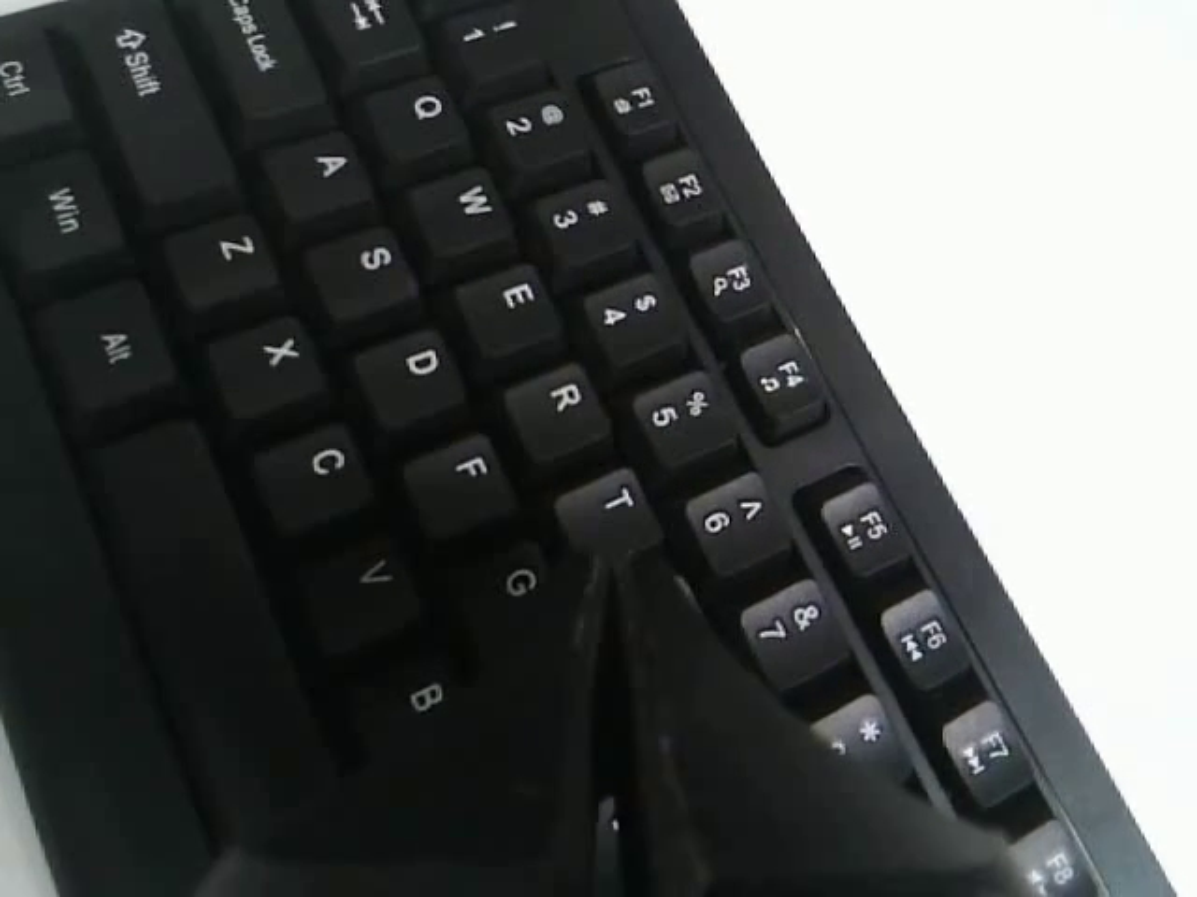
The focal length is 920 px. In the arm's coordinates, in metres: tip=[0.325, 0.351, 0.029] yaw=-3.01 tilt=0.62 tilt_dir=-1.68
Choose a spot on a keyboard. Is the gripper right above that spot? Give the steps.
Keyboard: pixel (408, 299)
Spot straight below the gripper: (584, 665)
Gap right in the picture ≈ -0.029 m
Gap up in the picture ≈ 0.056 m
Picture right, in the arm's axes = (cos(yaw), sin(yaw)) = (cos(-3.01), sin(-3.01)) = (-0.991, -0.131)
Picture up, in the arm's axes = (-sin(yaw), cos(yaw)) = (0.131, -0.991)
Move = gap right × picture right + gap up × picture up = -0.029 × (-0.991, -0.131) + 0.056 × (0.131, -0.991) = (0.036, -0.052) m
Goal = tip + move = (0.325, 0.351) + (0.036, -0.052) = (0.361, 0.299) m
Distance to move = √(0.036² + (-0.052)²) = 0.063 m
Lined up (within 0.02 m)? 0.063 ≥ 0.02, so no
